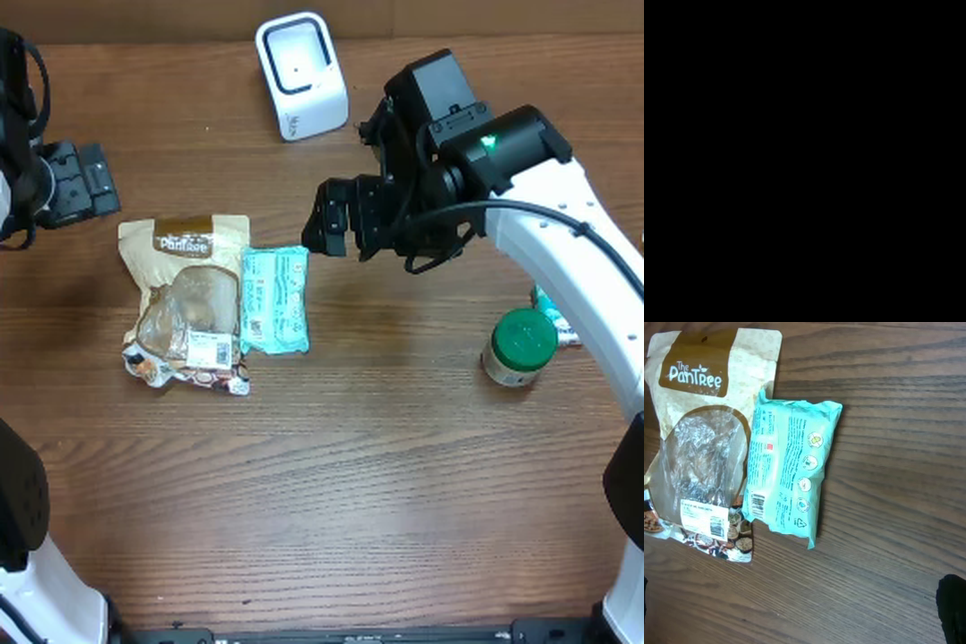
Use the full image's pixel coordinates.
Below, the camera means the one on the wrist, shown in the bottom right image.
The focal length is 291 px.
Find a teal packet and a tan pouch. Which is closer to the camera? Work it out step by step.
Teal packet: pixel (788, 470), depth ~ 24.5 cm
Tan pouch: pixel (704, 439), depth ~ 27.9 cm
Compare the depths: 24.5 < 27.9
Closer: teal packet
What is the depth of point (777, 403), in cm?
24.0
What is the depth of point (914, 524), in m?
0.229
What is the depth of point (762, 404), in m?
0.246
